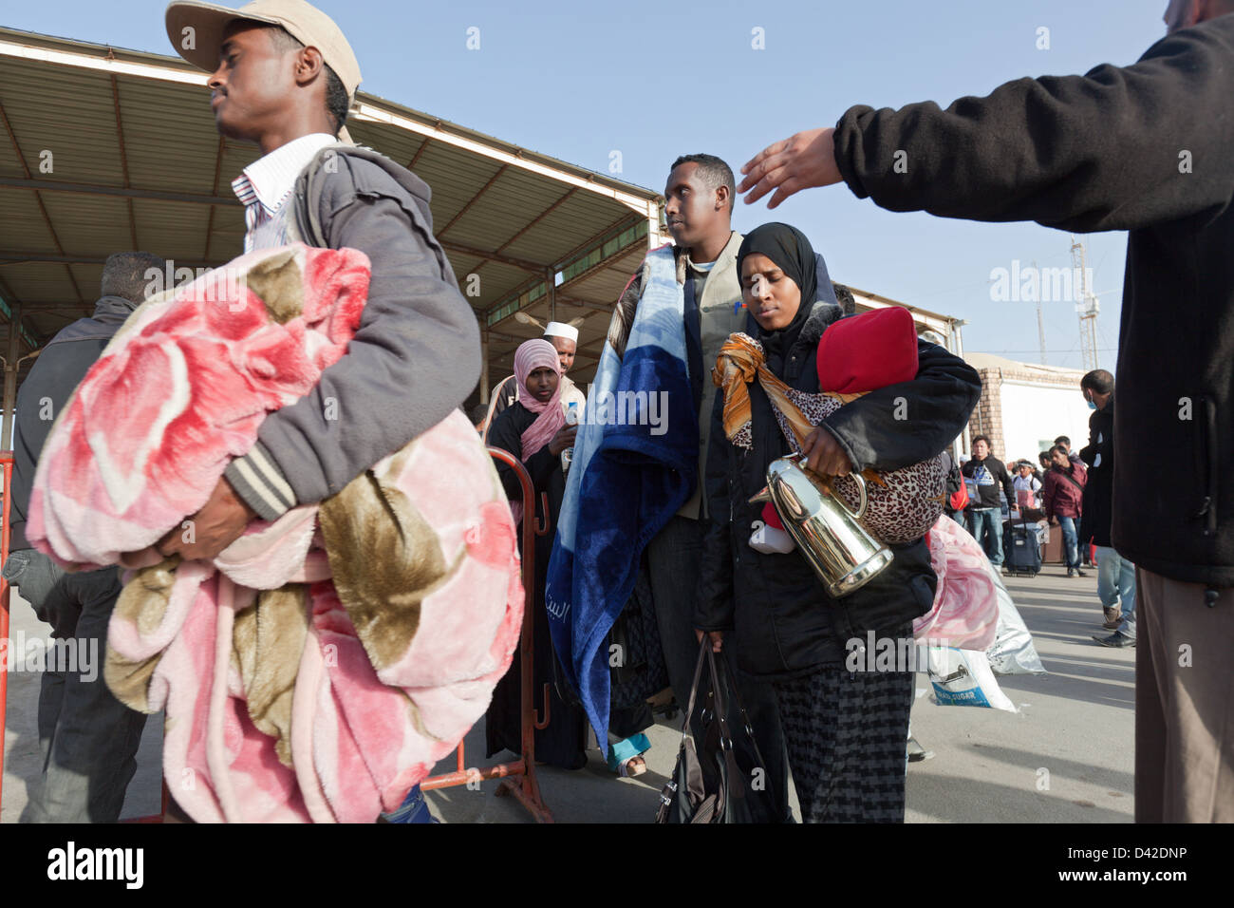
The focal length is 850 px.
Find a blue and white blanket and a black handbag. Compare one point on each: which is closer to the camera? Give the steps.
Blue and white blanket: at (622, 483), depth ≈ 221.6 cm
Black handbag: at (717, 760), depth ≈ 190.7 cm
Comparison: 190.7 < 221.6
Closer: black handbag
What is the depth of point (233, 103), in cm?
134.4
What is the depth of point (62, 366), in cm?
215.8
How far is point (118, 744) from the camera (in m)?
1.963
